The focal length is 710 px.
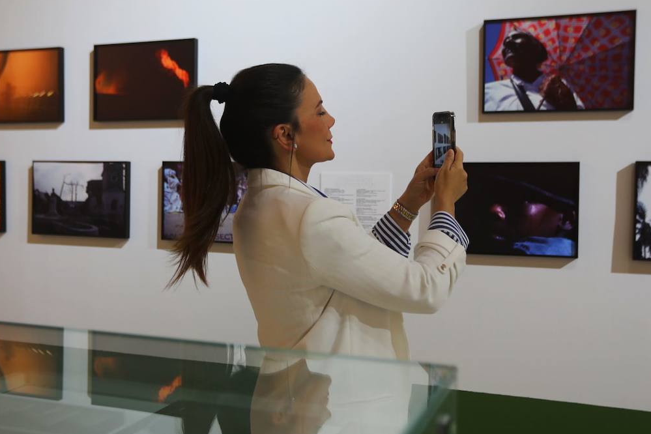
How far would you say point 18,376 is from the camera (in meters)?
1.06

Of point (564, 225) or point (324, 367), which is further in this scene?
point (564, 225)

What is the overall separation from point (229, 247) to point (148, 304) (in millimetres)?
758

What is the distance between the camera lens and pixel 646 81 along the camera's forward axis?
3.87 metres

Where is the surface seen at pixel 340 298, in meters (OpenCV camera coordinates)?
(0.05, 0.25, 2.21)

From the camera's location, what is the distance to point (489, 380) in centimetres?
420

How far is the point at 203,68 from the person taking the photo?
4.69 meters

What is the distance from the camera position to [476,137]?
13.6 ft

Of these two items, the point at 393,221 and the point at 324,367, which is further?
the point at 393,221

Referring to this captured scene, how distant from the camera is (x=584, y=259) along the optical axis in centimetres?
401

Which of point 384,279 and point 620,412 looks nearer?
point 384,279

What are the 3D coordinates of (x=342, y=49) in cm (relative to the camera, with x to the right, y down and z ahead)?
(10, -103, 438)

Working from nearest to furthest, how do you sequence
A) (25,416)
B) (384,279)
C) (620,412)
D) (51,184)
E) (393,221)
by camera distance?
(25,416), (384,279), (393,221), (620,412), (51,184)

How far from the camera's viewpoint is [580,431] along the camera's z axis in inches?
156

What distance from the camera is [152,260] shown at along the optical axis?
4918 mm

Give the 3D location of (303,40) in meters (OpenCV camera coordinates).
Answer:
(-0.14, -1.11, 4.46)

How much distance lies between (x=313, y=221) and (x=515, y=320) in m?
2.43

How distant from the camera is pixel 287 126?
233cm

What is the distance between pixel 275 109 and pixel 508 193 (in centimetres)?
216

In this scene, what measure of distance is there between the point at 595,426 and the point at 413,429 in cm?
357

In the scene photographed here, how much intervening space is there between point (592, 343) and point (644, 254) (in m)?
0.56

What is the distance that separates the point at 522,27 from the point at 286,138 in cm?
224

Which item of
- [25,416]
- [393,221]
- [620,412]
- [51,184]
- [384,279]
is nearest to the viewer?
[25,416]
